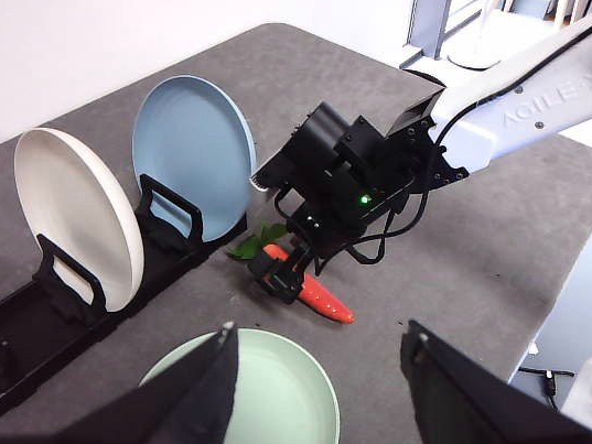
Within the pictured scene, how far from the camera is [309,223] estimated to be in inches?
19.90

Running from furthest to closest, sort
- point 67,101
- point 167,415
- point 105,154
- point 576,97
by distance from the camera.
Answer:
1. point 67,101
2. point 105,154
3. point 576,97
4. point 167,415

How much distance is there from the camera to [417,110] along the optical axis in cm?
42.8

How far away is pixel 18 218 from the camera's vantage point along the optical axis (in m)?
0.698

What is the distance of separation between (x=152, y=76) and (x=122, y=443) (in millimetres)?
969

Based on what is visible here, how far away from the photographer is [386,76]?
981 mm

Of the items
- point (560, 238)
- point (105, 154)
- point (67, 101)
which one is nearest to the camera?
point (560, 238)

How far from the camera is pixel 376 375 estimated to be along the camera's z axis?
531mm

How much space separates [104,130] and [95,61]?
0.128 metres

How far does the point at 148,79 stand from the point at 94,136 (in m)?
0.184

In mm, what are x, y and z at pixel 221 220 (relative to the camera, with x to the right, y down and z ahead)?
(-92, -1, 622)

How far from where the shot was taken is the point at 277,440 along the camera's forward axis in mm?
477

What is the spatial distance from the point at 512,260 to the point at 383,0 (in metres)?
1.103

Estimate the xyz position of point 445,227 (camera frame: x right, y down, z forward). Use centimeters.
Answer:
(20.9, 0.8, 68.9)

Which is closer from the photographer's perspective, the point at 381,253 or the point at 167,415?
the point at 167,415

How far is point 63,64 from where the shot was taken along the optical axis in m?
0.834

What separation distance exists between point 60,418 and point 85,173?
0.802ft

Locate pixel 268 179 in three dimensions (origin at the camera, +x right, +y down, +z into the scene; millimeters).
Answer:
(-26, -41, 480)

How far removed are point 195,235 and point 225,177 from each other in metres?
0.079

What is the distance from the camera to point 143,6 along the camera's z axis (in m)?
0.891

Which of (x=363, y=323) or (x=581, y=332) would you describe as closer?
(x=363, y=323)

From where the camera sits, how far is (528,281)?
621 mm

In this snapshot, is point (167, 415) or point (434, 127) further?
point (434, 127)
